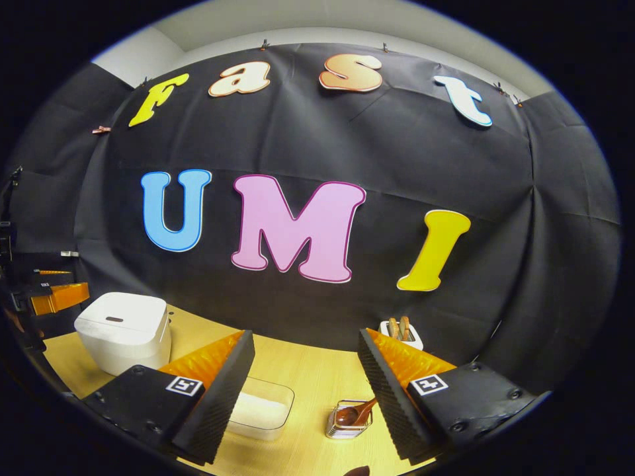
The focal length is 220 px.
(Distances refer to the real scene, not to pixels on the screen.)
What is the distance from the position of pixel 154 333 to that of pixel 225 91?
2.733ft

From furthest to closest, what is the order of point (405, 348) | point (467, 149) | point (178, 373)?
point (467, 149), point (405, 348), point (178, 373)

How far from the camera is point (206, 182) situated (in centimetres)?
54.4

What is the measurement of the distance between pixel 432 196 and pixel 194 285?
0.849m

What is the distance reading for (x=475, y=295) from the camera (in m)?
0.533

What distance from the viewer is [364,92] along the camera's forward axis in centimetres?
48.5

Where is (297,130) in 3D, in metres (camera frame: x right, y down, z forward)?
(-0.050, -0.340, 0.517)

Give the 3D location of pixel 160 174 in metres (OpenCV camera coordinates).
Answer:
(-0.524, -0.252, 0.537)

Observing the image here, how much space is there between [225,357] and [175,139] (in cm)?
74.8

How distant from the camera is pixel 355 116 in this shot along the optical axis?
0.502 meters

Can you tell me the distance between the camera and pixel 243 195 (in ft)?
1.797

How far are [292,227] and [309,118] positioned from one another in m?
0.362

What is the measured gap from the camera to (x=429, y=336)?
0.595 metres

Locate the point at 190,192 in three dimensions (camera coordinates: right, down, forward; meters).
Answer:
(-0.387, -0.164, 0.549)

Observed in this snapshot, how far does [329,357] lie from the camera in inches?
24.38

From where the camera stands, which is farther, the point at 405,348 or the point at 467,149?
the point at 467,149

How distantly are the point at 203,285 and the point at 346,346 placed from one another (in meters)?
0.572

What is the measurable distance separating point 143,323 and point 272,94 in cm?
82.1

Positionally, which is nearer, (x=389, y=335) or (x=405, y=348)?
(x=405, y=348)

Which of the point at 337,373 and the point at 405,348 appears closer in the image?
the point at 405,348

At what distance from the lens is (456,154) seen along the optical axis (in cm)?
48.7

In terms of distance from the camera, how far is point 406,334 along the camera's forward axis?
1.731 feet

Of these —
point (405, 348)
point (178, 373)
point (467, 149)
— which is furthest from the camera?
point (467, 149)
